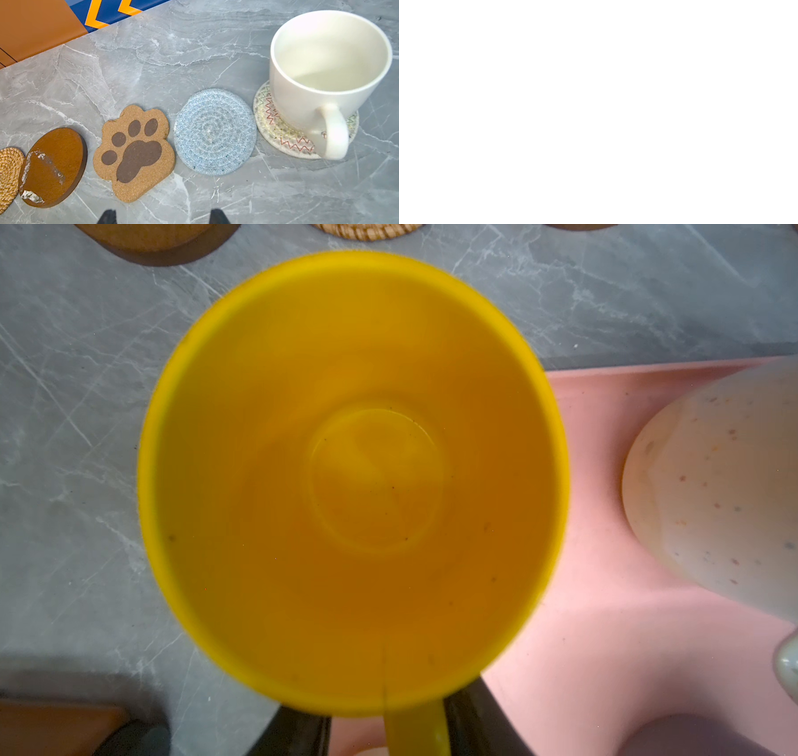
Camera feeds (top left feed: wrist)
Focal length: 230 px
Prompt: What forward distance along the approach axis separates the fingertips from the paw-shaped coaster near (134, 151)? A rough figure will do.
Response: Roughly 18 centimetres.

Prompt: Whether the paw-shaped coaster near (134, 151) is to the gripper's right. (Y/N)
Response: N.

